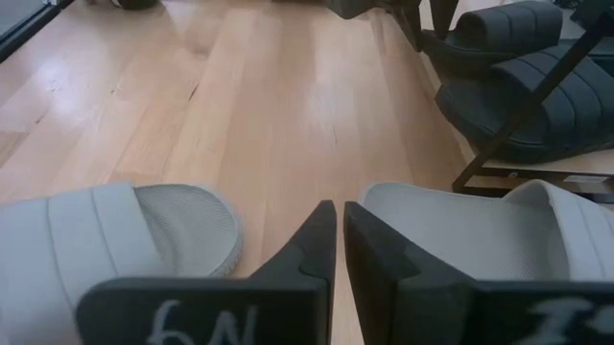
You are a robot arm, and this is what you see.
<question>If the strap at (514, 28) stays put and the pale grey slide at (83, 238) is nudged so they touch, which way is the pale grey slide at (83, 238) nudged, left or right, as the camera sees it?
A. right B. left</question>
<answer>A. right</answer>
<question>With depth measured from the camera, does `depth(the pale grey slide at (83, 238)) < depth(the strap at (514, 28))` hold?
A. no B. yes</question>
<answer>B. yes</answer>
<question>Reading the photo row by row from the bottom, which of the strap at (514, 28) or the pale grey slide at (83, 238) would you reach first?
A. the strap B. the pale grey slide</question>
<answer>B. the pale grey slide</answer>
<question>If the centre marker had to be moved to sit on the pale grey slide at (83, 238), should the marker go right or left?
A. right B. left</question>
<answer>B. left</answer>
